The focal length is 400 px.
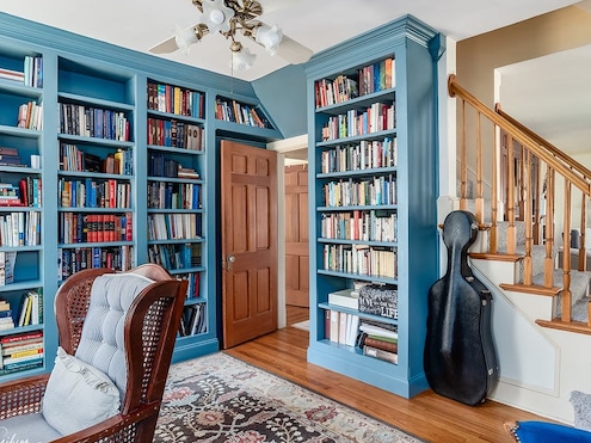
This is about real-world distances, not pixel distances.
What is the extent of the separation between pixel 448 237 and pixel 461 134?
93 centimetres

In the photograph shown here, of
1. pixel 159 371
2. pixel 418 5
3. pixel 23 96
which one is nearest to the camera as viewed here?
pixel 159 371

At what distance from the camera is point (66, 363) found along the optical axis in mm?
1665

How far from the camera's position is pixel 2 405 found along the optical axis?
65.1 inches

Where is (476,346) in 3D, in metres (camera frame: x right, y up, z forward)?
(1.16, -0.80, 2.55)

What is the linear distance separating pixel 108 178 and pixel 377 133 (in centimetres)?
220

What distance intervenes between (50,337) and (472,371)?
2923mm

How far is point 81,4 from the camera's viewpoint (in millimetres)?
2563

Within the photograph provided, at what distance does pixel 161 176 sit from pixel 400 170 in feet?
6.73

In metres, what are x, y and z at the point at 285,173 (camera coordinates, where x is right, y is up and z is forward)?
(-0.13, 0.68, 5.78)

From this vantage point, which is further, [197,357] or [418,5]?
[197,357]

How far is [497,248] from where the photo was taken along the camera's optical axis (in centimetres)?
287

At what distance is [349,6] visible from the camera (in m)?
2.53

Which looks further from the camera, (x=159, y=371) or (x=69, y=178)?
(x=69, y=178)

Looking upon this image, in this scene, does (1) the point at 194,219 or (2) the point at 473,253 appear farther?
(1) the point at 194,219

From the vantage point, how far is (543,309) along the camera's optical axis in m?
2.53

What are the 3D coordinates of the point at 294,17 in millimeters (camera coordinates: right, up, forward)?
(-5, 1361, 2681)

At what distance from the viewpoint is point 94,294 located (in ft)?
5.94

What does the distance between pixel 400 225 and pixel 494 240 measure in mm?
673

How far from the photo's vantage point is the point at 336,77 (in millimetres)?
3380

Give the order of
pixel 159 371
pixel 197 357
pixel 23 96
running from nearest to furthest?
pixel 159 371, pixel 23 96, pixel 197 357

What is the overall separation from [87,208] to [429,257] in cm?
261

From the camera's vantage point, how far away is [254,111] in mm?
4230
